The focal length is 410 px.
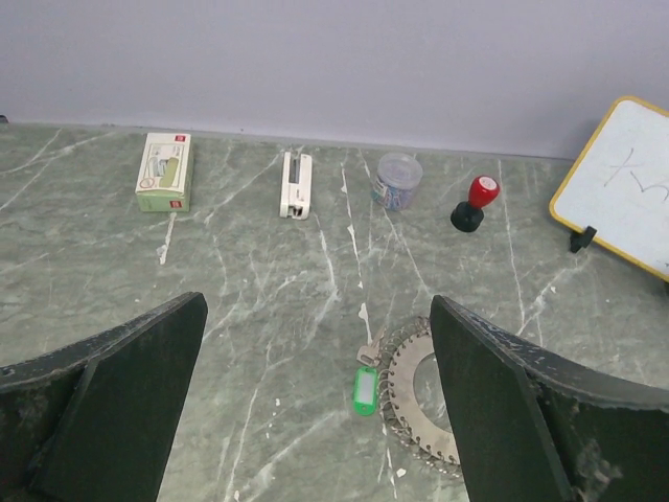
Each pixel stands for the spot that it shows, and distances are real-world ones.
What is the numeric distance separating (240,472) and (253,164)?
0.386 metres

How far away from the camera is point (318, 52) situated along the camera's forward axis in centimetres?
54.2

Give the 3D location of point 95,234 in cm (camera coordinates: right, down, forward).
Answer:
(-27.1, -2.2, 46.2)

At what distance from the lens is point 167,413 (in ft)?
0.389

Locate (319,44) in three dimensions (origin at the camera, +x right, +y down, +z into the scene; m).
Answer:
(-0.018, -0.274, 0.533)

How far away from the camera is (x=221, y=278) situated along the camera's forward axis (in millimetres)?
456

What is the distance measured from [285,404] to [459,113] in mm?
506

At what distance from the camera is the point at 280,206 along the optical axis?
19.88 inches

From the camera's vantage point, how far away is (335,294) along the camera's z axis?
46.9 cm

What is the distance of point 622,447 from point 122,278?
1.521 ft

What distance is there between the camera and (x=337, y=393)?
402 mm

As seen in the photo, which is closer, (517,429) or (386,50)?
(517,429)

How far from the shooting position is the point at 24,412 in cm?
6.5

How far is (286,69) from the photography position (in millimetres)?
556

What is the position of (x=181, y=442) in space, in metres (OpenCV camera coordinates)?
(-0.132, 0.164, 0.353)

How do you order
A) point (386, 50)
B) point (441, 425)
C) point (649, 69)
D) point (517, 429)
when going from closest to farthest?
point (517, 429) → point (441, 425) → point (386, 50) → point (649, 69)

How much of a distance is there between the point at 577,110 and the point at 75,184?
2.446ft

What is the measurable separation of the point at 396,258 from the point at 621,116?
396mm

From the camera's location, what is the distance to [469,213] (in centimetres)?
54.8

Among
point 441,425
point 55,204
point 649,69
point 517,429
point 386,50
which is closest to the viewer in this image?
point 517,429

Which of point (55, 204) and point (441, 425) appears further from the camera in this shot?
point (55, 204)

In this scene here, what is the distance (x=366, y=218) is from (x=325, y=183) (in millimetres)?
79
